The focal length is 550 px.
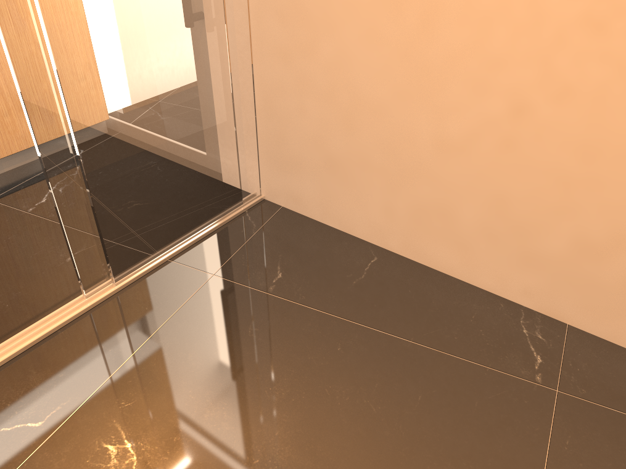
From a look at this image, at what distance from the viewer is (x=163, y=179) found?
7.09 ft

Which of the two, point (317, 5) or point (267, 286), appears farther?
point (267, 286)

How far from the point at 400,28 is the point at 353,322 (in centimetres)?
105

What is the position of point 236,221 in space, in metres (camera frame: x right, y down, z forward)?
(-0.36, -0.06, 2.57)

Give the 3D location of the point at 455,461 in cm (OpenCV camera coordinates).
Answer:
(41, 65, 155)

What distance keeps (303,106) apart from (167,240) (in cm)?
80

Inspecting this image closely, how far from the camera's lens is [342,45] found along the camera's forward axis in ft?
6.68

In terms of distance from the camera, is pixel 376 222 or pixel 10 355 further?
pixel 376 222

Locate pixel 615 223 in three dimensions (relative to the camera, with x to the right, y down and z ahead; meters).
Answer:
(0.96, -0.04, 1.73)

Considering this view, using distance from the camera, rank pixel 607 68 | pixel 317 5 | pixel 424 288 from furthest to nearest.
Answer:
pixel 424 288 → pixel 317 5 → pixel 607 68

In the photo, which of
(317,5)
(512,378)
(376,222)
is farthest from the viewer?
(376,222)

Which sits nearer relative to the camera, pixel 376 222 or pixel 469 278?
pixel 469 278

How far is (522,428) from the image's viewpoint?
1.64 meters

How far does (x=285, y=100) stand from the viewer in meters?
2.34

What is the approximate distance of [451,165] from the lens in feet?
6.54

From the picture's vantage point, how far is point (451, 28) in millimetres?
1760

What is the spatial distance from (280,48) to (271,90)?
199 millimetres

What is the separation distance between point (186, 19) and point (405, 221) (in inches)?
44.9

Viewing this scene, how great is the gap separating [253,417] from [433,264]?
3.28 ft

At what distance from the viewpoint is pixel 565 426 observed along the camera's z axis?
5.41ft

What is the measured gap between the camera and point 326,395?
5.73ft

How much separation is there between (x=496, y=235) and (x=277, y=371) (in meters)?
0.94

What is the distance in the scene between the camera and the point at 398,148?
82.7 inches
